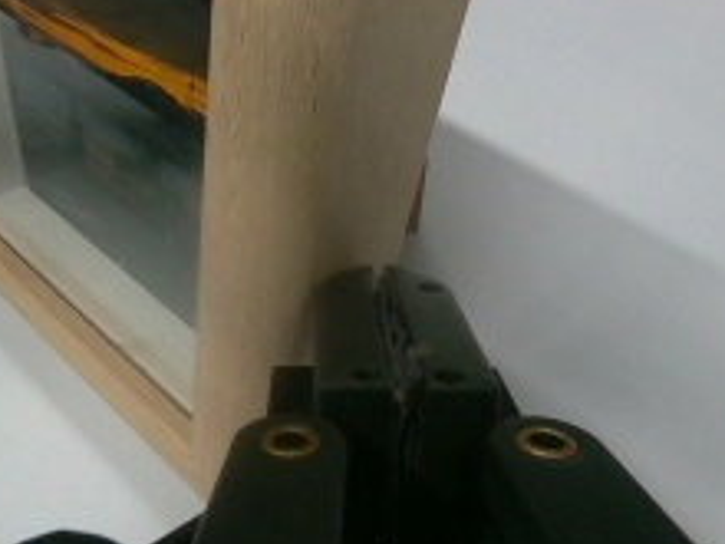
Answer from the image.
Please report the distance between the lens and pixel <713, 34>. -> ~21.0 centimeters
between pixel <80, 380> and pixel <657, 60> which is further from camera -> pixel <657, 60>
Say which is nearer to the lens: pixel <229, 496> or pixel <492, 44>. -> pixel <229, 496>
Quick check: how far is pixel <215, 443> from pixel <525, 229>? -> ~9.4 centimeters
